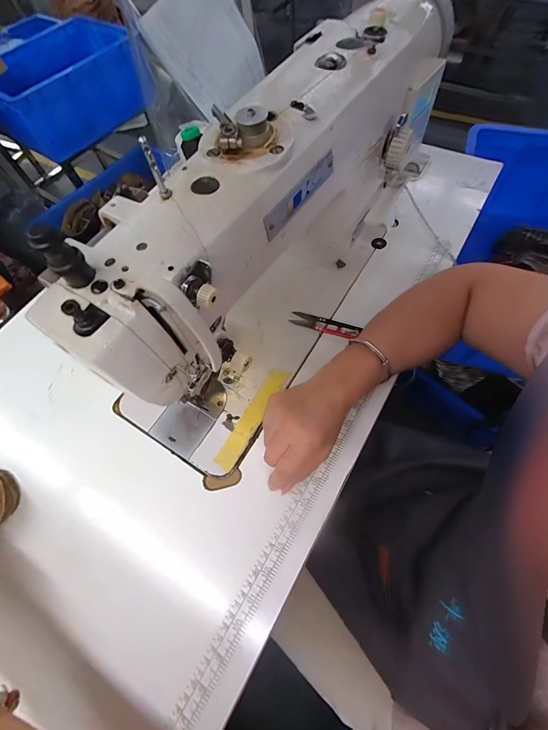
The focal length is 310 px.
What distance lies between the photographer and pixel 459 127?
1.665 metres

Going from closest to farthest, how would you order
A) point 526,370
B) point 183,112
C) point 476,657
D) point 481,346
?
point 476,657
point 526,370
point 481,346
point 183,112

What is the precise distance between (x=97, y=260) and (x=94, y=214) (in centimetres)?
107.8

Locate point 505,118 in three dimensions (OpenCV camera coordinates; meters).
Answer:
(1.230, -1.310, 1.671)

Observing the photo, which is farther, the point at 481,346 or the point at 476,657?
the point at 481,346

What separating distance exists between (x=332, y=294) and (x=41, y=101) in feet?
3.671

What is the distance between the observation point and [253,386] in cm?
40.5

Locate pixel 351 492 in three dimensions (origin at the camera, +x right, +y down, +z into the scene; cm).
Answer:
(12.0, 19.7, 48.8)

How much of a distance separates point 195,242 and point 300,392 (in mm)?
184

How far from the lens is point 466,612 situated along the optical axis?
239 mm

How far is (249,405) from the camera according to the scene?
393 mm

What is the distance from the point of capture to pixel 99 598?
12.54 inches

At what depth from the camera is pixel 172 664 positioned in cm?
29.3

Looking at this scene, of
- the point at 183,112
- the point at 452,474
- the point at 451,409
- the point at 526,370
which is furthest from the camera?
the point at 451,409

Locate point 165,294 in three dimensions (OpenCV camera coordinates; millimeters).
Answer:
(-58, -38, 170)

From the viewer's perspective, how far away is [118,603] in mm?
318

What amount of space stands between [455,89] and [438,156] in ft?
5.348

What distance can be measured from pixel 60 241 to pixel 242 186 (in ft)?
0.431

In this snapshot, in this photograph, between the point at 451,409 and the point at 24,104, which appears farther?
the point at 24,104

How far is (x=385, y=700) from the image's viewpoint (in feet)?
1.185

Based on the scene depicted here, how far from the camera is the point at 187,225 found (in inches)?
8.65

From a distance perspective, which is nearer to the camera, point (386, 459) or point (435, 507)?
point (435, 507)

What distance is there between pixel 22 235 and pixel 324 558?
4.917 ft
